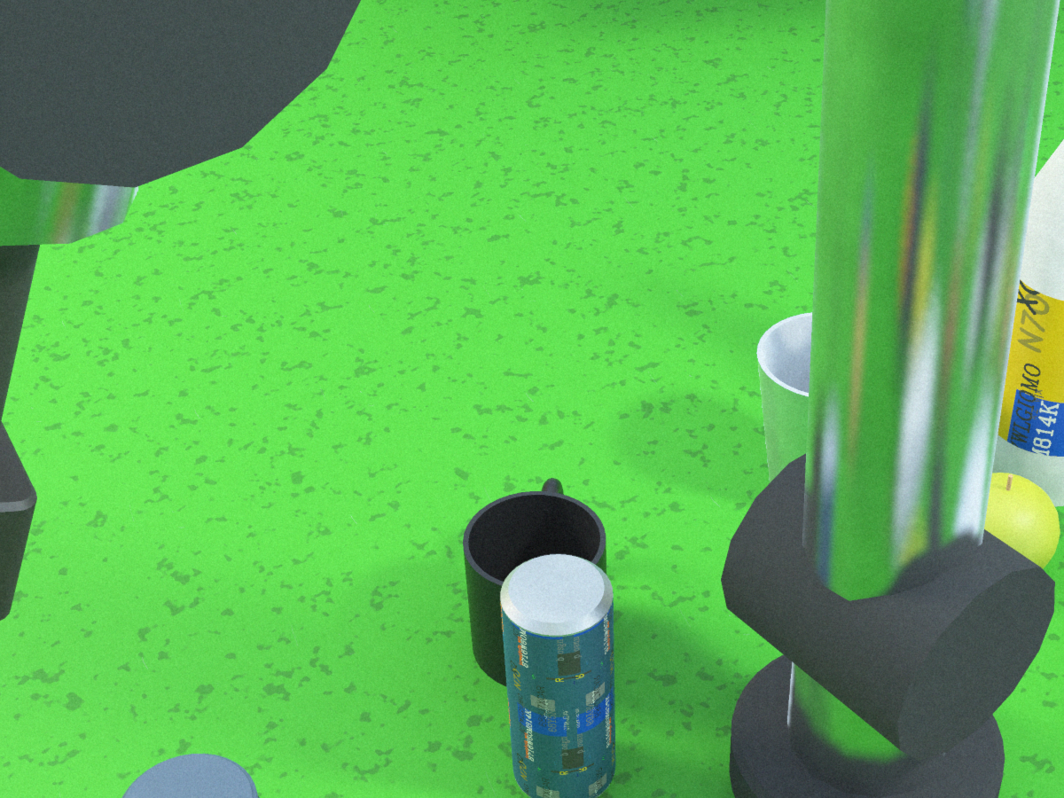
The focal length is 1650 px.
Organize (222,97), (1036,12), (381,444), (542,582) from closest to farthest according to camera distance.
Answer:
(222,97) < (1036,12) < (542,582) < (381,444)

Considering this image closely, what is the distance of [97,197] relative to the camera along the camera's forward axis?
0.336m

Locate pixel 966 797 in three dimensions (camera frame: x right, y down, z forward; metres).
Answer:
(0.208, 0.191, 0.792)

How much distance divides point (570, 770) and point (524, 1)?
94.2 centimetres

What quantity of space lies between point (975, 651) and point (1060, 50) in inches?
34.76

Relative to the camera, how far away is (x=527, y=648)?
0.767 m

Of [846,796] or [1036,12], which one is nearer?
[1036,12]

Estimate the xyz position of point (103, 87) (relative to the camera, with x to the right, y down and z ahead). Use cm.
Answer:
(-7.7, -5.6, 29.6)

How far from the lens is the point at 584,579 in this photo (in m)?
0.777

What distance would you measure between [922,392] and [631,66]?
0.877 m

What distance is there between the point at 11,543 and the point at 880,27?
0.324 metres

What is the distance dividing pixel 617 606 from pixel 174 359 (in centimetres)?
38.9

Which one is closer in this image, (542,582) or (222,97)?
(222,97)

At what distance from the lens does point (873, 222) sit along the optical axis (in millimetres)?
592

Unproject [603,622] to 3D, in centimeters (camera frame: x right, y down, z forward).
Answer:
(3.3, 10.4, 76.6)

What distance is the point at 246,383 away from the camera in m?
1.125

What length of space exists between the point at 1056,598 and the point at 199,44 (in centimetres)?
75.1

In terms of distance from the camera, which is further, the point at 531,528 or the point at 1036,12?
the point at 531,528

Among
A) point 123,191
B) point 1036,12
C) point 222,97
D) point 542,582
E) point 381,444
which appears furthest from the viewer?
point 381,444

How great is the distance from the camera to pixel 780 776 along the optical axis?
80.6 centimetres

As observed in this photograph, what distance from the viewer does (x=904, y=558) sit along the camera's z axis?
27.25 inches

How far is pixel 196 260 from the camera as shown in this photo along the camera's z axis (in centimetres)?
124.7

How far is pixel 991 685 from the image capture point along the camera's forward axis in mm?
749
